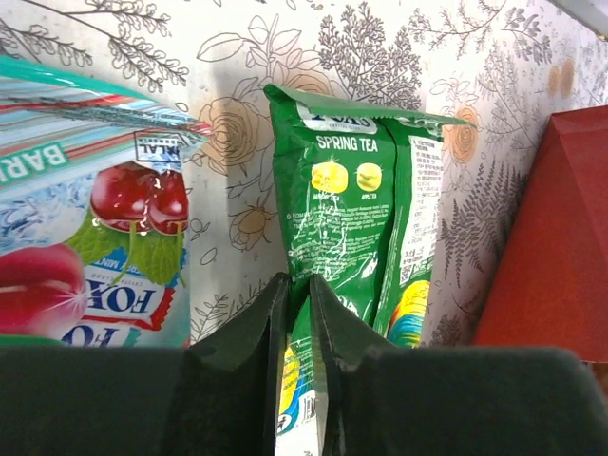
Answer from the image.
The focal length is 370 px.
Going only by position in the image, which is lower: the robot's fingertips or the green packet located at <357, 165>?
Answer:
the robot's fingertips
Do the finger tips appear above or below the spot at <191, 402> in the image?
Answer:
above
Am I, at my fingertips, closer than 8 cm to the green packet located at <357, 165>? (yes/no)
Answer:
yes
